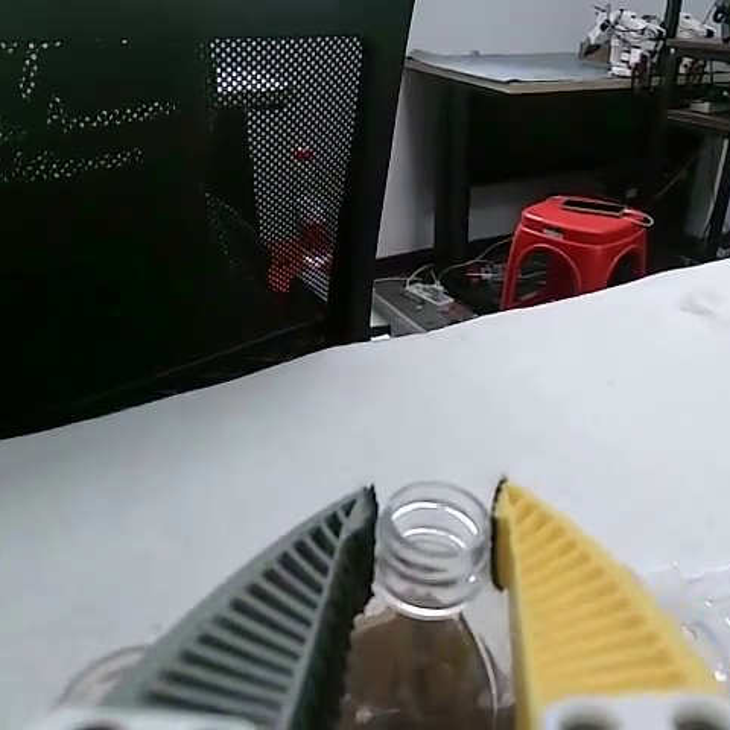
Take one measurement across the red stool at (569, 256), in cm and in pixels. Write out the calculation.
Physical size ~ 34.0 cm
Opposite edges: (512, 250), (645, 264)
Size in the image = sqrt((645 - 512)**2 + (264 - 250)**2) = 134 px
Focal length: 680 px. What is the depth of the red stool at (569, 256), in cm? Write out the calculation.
Depth = focal length * physical size / size in the image = 680 * 34.0 / 134 = 172.5 cm
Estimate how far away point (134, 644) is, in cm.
22.6
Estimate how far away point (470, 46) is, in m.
2.096
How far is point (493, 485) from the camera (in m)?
0.298
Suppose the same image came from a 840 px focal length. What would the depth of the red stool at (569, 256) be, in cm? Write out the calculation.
Depth = focal length * physical size / size in the image = 840 * 34.0 / 134 = 213.1 cm
